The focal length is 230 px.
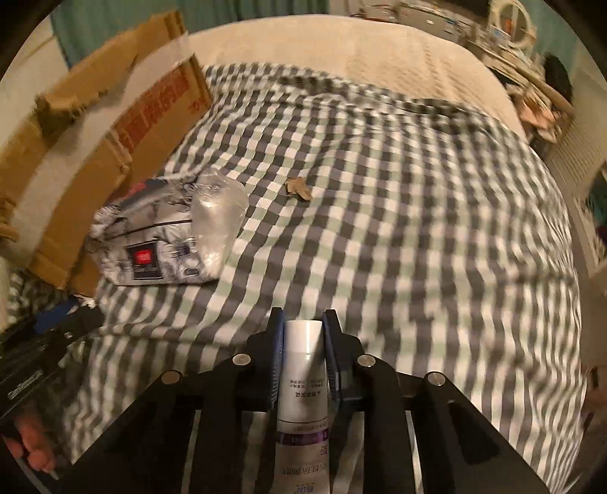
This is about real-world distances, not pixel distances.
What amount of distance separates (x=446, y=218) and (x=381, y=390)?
0.412 ft

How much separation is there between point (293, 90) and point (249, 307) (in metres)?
0.231

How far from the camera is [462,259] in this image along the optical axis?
0.413 feet

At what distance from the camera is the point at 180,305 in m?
0.133

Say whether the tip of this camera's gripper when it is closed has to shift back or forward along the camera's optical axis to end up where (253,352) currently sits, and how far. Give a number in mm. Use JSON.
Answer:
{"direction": "back", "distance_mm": 45}

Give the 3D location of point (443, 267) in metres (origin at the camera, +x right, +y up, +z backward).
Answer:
(0.088, -0.008, -0.128)

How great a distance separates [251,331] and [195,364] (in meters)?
0.041

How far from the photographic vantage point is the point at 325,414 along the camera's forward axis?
0.085 m

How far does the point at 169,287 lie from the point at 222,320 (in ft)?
0.162

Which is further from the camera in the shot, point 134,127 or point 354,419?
point 134,127

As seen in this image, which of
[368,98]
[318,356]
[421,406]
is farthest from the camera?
[368,98]

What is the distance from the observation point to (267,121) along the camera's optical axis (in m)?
0.204

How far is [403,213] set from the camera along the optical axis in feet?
0.504

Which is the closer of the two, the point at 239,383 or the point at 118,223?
the point at 239,383

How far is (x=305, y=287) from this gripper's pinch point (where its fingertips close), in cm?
1.8

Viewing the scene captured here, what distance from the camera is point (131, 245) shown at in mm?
131

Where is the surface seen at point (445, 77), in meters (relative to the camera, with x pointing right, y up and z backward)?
(0.179, 0.222, -0.189)

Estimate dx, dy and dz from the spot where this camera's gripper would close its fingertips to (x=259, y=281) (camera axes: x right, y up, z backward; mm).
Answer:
(-28, 20, -10)

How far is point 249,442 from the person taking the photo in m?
0.101

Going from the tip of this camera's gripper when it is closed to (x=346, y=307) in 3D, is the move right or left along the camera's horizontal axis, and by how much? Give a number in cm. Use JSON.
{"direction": "right", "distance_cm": 2.4}

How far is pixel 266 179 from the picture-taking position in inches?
7.02

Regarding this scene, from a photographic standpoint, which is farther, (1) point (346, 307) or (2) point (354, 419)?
(1) point (346, 307)

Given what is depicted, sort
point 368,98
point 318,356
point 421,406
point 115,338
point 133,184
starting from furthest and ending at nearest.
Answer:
point 368,98 → point 133,184 → point 115,338 → point 318,356 → point 421,406

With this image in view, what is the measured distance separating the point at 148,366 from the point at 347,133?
9.60 inches

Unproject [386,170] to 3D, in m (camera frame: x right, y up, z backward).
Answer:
(0.066, 0.067, -0.170)

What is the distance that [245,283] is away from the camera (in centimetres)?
13.9

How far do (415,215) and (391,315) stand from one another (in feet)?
0.242
